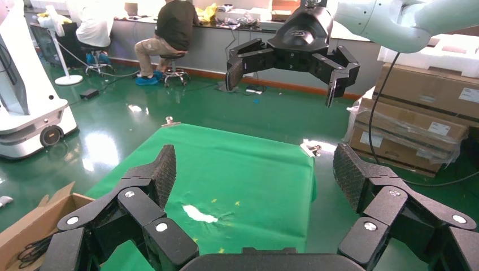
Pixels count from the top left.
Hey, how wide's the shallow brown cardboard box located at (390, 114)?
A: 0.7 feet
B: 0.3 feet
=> A
